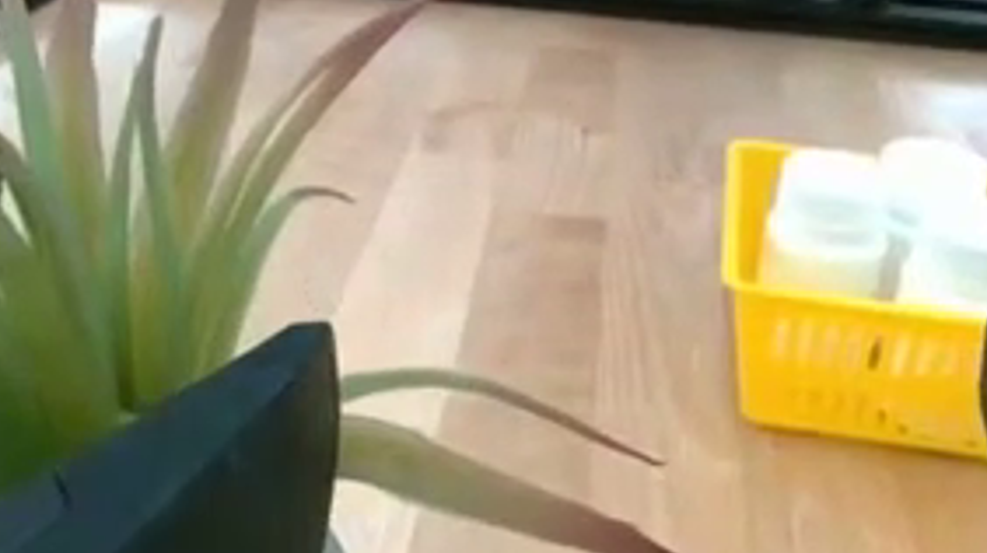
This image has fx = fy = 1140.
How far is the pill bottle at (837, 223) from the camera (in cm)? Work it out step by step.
Physical span ≈ 3.6 cm
Endpoints: (768, 214), (882, 230)
Span in pixels = √((882 - 768)² + (230 - 214)²) = 115 px
Distance from the camera = focal length · physical span / span in pixels = 1140 · 3.6 / 115 = 35.7 cm
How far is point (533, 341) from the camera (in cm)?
38.9
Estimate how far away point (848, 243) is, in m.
0.357
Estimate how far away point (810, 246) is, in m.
0.358
